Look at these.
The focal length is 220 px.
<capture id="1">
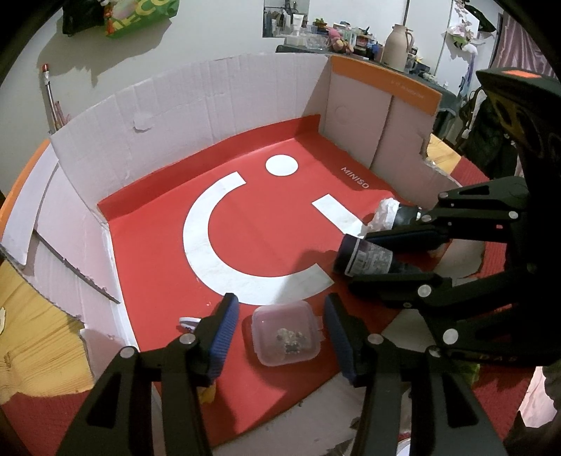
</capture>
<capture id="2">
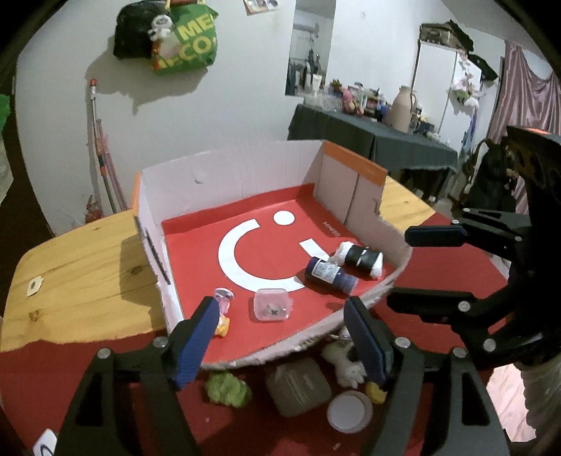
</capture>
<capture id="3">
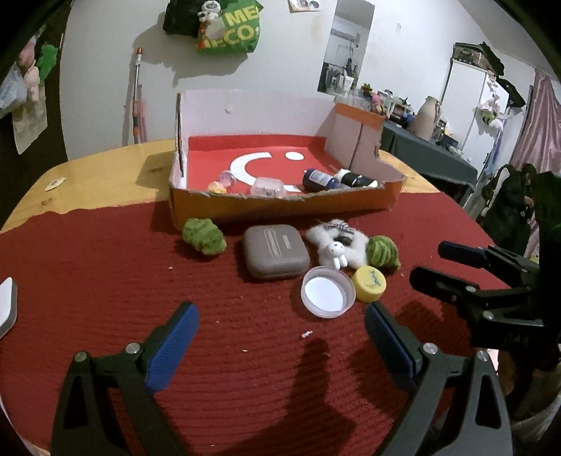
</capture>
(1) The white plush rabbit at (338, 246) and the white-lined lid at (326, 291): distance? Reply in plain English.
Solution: Straight-line distance, the white plush rabbit at (338, 246) to the white-lined lid at (326, 291): 3.9 cm.
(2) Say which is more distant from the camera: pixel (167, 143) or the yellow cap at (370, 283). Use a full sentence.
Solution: In this photo, of pixel (167, 143) and the yellow cap at (370, 283), the more distant one is pixel (167, 143).
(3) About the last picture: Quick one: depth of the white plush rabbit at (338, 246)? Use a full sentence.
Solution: Measured from the camera, the white plush rabbit at (338, 246) is 17.1 cm away.
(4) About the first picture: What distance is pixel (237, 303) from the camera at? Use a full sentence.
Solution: The picture puts pixel (237, 303) at a depth of 12.2 cm.
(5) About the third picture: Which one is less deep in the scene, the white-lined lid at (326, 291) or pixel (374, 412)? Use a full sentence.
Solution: Of the two, the white-lined lid at (326, 291) and pixel (374, 412), the one nearest the camera is pixel (374, 412).
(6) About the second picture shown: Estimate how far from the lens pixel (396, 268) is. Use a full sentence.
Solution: In camera coordinates, pixel (396, 268) has a depth of 25.3 cm.
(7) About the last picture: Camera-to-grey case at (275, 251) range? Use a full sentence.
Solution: The distance between the lens and the grey case at (275, 251) is 16.1 cm.
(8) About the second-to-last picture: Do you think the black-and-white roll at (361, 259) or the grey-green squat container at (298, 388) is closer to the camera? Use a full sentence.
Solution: The black-and-white roll at (361, 259) and the grey-green squat container at (298, 388) differ in depth, and the closer of them is the grey-green squat container.
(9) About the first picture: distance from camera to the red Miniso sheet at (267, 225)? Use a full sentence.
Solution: Measured from the camera, the red Miniso sheet at (267, 225) is 16.6 cm away.
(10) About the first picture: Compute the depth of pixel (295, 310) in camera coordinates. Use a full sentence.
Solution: The distance from the camera to pixel (295, 310) is 11.6 cm.
